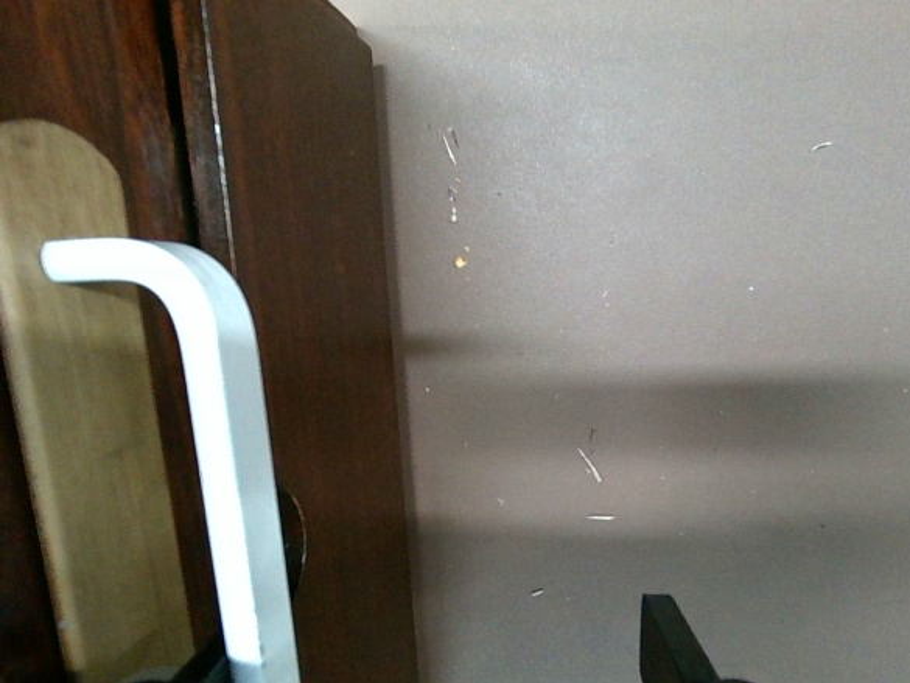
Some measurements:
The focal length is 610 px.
Whether the white handle at <220, 469> is to the gripper's right.
no
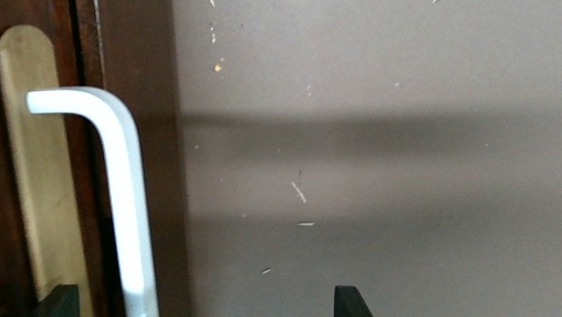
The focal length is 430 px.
Whether the handle at <129, 228> is to the gripper's right.
no
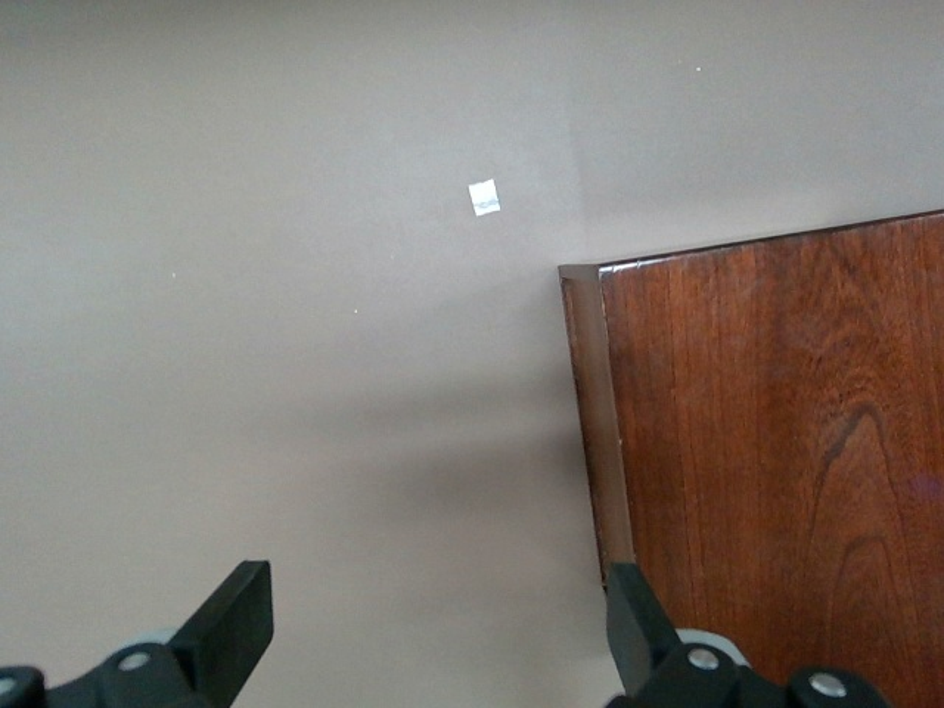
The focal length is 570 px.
Whether the box at <782, 441> is to the gripper's right.
yes
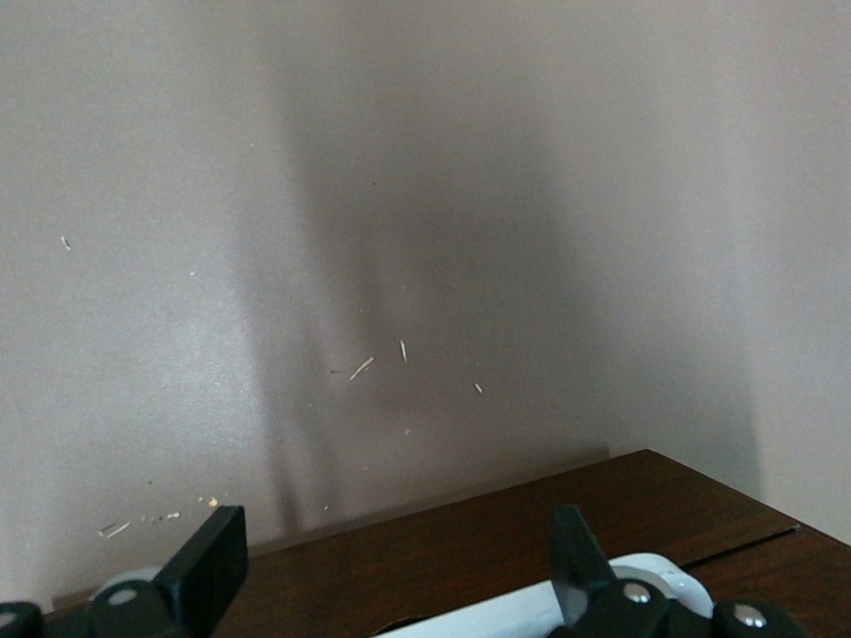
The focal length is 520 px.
Whether the white U-shaped handle at <532, 609> is to the gripper's right.
yes
